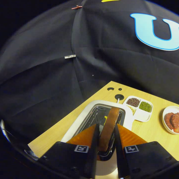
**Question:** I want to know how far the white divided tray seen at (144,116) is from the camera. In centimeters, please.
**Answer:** 27.8

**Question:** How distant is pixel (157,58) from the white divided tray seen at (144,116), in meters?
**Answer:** 0.380

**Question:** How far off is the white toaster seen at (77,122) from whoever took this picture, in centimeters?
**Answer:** 15.9

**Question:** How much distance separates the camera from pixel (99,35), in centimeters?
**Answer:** 49.2

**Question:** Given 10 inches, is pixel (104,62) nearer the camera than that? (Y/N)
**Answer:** N

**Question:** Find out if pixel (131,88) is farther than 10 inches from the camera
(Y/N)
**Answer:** Y

